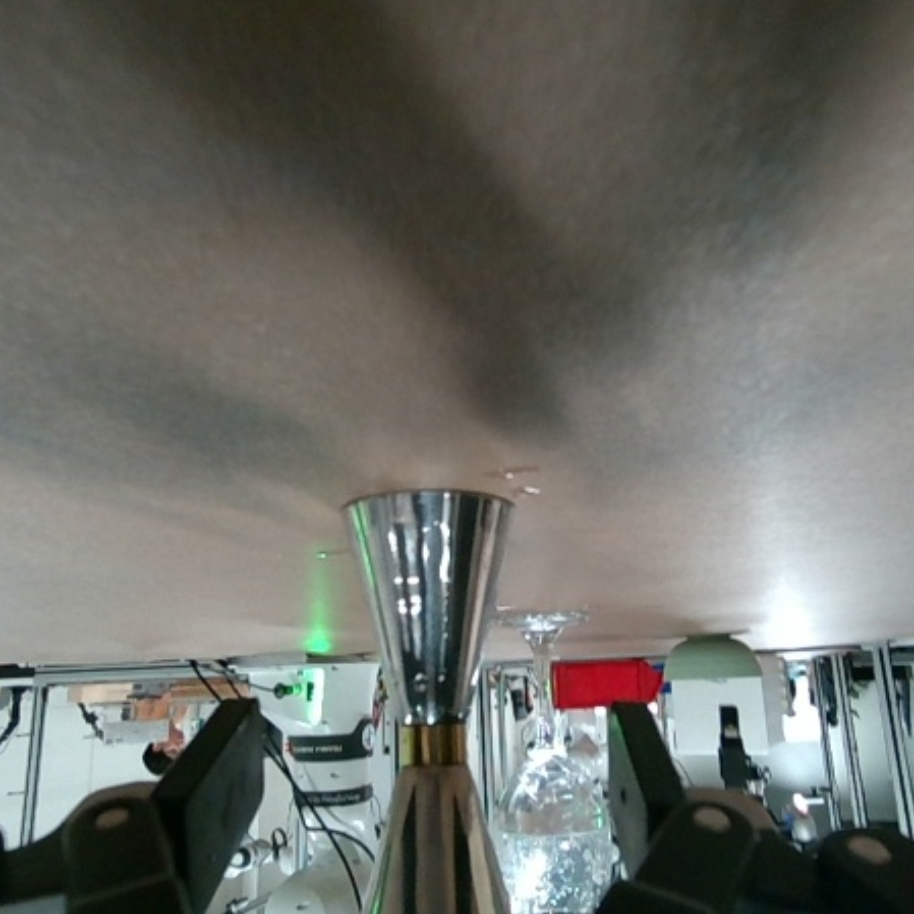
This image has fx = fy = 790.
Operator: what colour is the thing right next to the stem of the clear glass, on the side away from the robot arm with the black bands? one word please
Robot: red
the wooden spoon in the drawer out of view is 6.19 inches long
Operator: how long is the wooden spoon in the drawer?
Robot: the wooden spoon is 6.19 inches long.
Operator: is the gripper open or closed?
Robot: the gripper is open.
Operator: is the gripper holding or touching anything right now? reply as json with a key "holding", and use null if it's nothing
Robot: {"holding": null}
